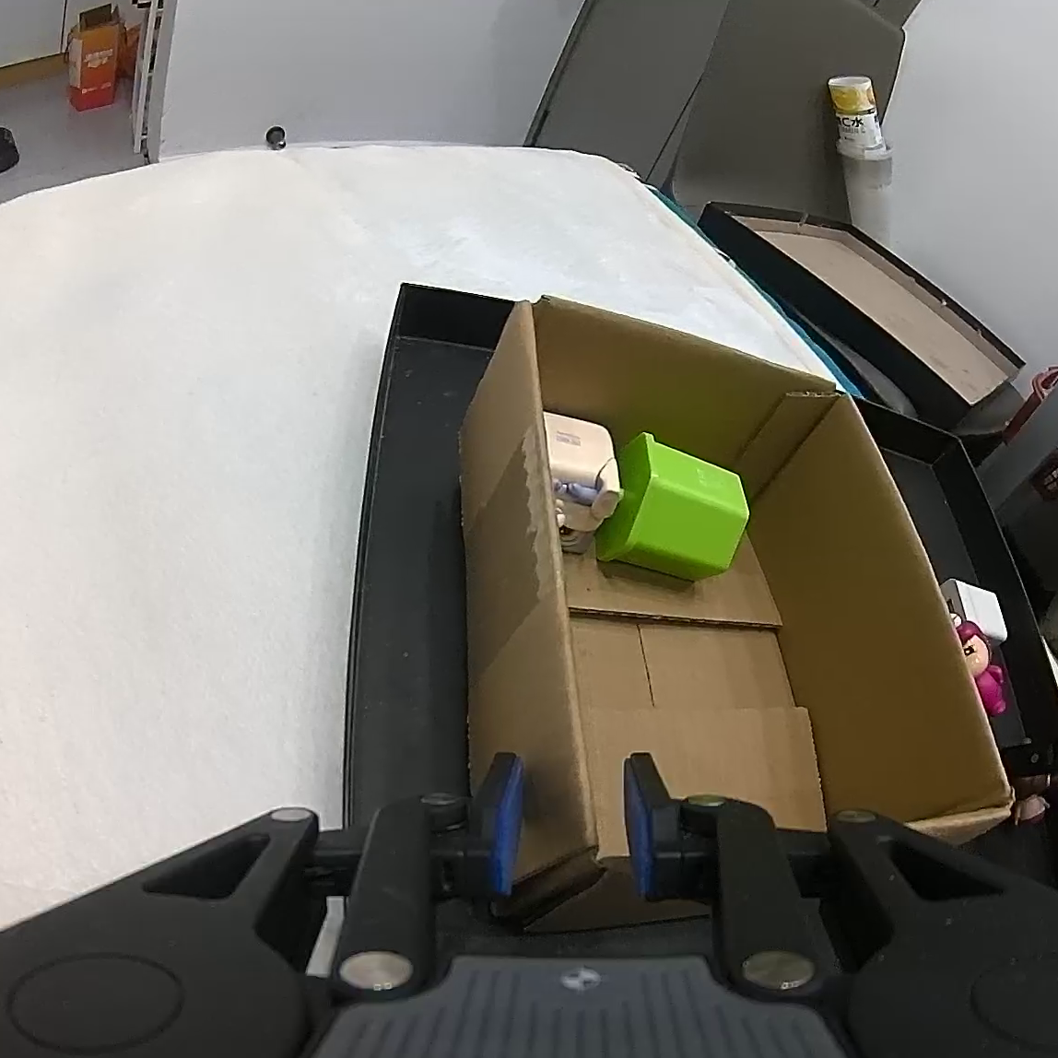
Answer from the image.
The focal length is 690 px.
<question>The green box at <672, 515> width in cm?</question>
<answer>5.5 cm</answer>
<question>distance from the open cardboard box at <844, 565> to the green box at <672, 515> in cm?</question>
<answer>8.0 cm</answer>
